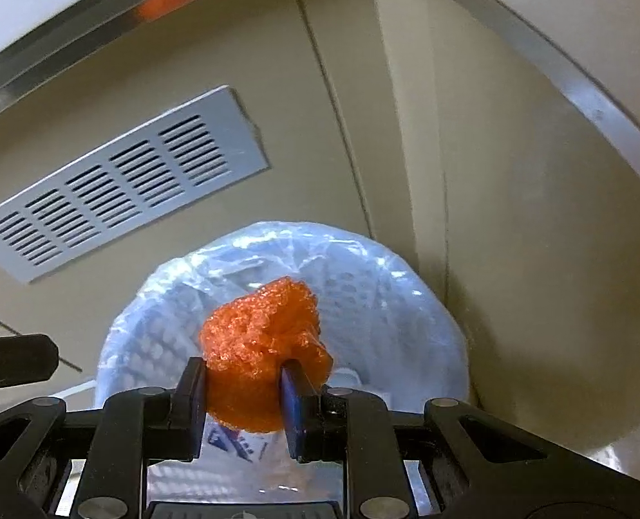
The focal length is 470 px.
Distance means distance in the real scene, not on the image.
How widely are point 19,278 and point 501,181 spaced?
1.184ft

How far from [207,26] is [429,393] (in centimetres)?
25.5

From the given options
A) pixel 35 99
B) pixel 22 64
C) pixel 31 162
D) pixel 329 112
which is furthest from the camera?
pixel 329 112

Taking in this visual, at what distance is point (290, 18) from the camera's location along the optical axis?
257 mm

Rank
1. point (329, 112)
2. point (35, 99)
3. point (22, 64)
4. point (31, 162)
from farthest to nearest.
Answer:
point (329, 112)
point (31, 162)
point (35, 99)
point (22, 64)

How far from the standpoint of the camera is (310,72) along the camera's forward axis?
0.958 ft

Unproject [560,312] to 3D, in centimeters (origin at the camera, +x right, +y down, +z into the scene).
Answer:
(11.1, 2.4, 20.0)

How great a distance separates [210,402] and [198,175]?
0.739ft

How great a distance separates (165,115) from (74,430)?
0.240m

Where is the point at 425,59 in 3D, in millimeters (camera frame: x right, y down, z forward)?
(60, -107, 242)

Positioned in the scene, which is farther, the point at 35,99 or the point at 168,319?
the point at 168,319

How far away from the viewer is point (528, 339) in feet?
0.836

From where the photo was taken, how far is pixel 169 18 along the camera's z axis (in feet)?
0.762

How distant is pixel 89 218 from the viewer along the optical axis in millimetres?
323

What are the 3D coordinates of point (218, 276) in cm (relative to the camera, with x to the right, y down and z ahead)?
(-7.4, 1.2, 34.6)

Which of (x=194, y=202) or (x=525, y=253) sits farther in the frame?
(x=194, y=202)

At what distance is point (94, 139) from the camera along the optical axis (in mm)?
275

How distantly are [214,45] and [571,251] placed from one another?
21.6 cm

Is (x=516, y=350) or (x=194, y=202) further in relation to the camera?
(x=194, y=202)

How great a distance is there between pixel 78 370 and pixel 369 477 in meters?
0.504

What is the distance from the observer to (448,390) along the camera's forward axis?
10.25 inches

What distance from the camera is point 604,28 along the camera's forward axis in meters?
0.072

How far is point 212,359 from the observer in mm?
141
